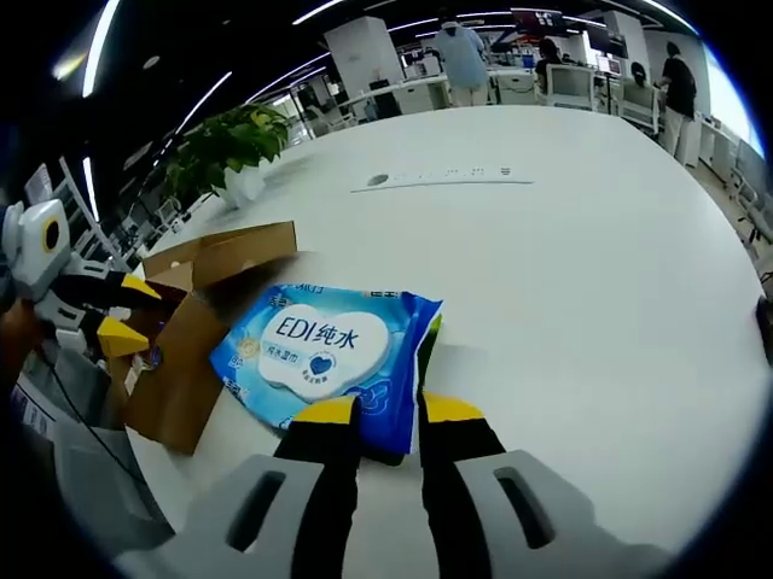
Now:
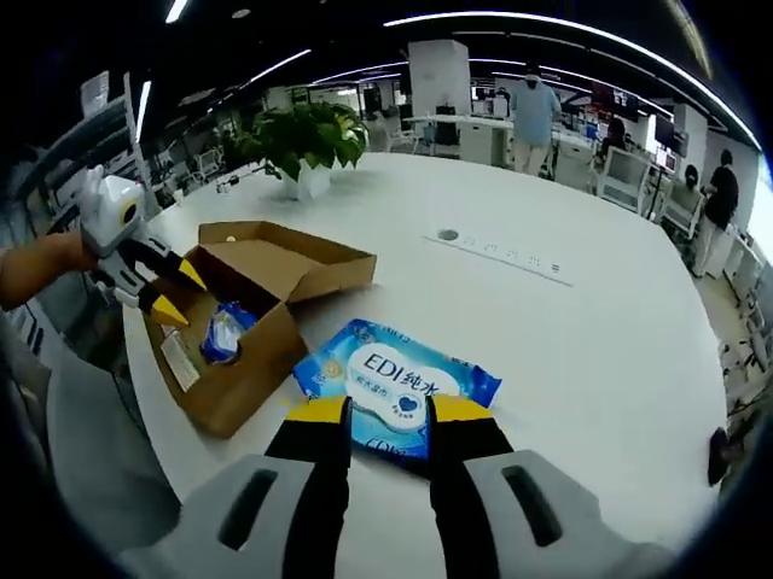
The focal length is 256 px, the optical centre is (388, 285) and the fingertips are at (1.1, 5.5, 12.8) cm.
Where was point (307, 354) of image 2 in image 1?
[223, 339]
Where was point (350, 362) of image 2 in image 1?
[264, 334]
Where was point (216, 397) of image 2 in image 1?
[156, 408]
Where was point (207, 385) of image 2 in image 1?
[141, 397]
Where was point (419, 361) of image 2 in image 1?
[337, 309]
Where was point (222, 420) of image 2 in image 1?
[172, 432]
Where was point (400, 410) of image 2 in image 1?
[311, 375]
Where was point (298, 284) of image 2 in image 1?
[194, 268]
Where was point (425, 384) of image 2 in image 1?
[341, 334]
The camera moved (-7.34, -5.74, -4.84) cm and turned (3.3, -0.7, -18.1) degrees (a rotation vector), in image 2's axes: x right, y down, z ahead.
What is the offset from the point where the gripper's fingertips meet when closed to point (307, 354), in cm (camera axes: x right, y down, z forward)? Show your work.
Match in image 1: (223, 339)
Lens distortion: too large to triangulate
Depth by eye ≈ 28.8 cm
Right of the camera ≈ -9.7 cm
Down from the camera ≈ 8.3 cm
Offset = (right, down, depth) - fingertips = (-9.7, 8.3, 28.8) - (1.1, 5.5, 12.8) = (-10.8, 2.8, 16.0) cm
Between the fingers? no
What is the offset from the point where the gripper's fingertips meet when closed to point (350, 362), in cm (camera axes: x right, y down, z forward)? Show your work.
Match in image 1: (264, 334)
Lens distortion: too large to triangulate
Depth by eye ≈ 23.9 cm
Right of the camera ≈ -3.6 cm
Down from the camera ≈ 7.6 cm
Offset = (right, down, depth) - fingertips = (-3.6, 7.6, 23.9) - (1.1, 5.5, 12.8) = (-4.7, 2.1, 11.1) cm
Between the fingers? no
